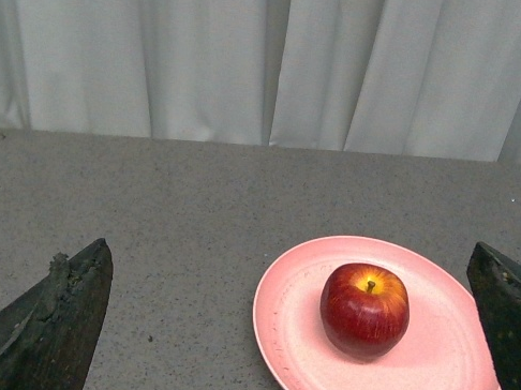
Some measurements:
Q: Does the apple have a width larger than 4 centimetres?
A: yes
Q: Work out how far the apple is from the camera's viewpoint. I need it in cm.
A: 36.0
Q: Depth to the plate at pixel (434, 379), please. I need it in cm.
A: 37.6
